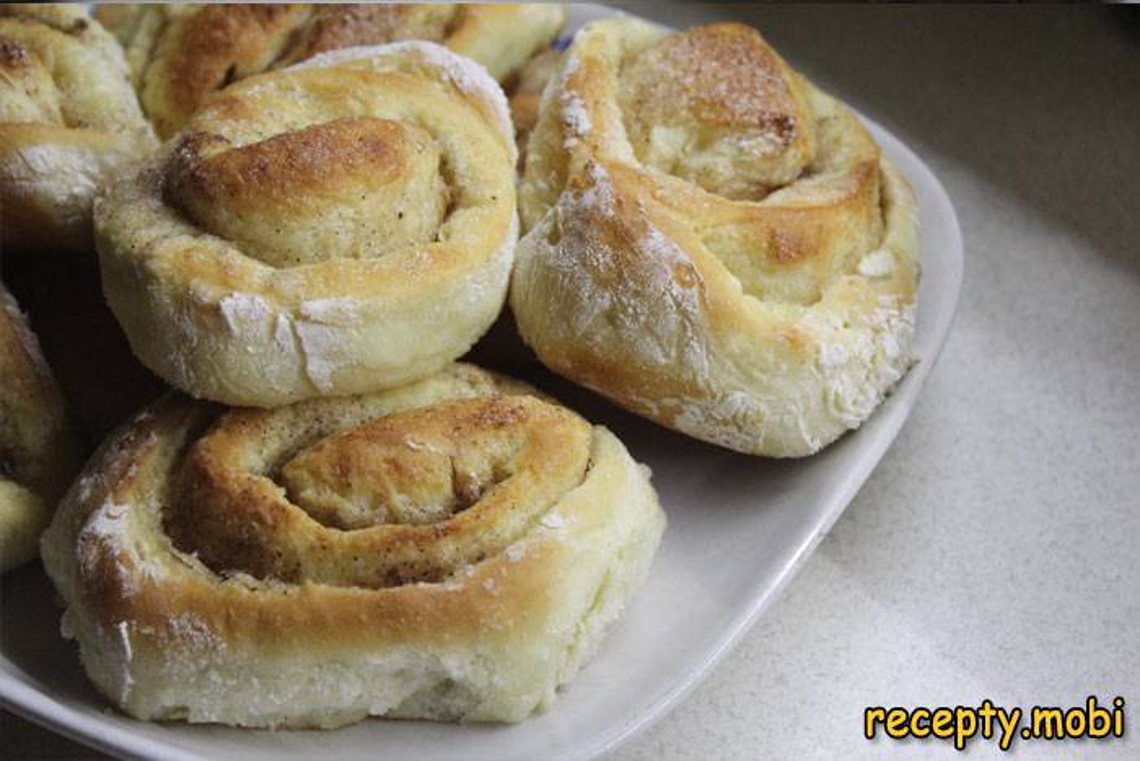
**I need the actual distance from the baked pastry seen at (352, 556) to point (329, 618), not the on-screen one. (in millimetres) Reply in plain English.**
Approximately 10 mm.

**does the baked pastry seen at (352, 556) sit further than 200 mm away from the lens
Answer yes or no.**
yes

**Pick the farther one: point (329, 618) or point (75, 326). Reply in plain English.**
Point (75, 326) is farther.

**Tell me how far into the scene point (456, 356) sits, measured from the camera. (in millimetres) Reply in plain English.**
314 mm.

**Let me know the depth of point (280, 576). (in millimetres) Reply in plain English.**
289 mm or so.

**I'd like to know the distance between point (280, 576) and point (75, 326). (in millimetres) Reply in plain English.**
Somewhere around 78 mm.

